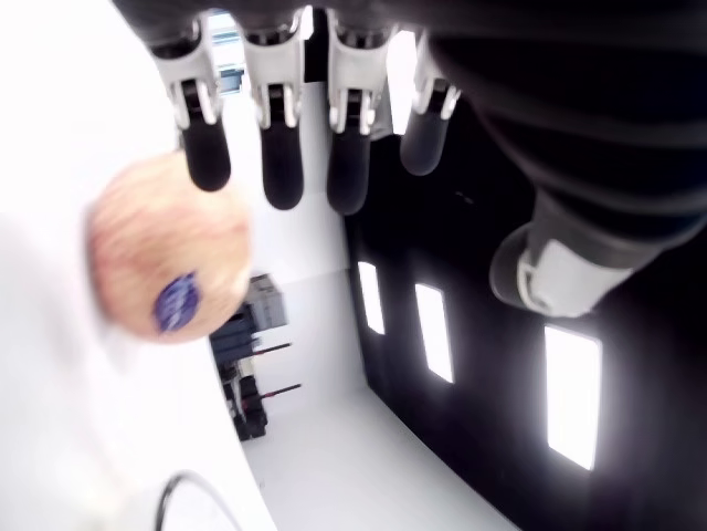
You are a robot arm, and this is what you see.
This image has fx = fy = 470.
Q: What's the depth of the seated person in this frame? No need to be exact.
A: Not in frame
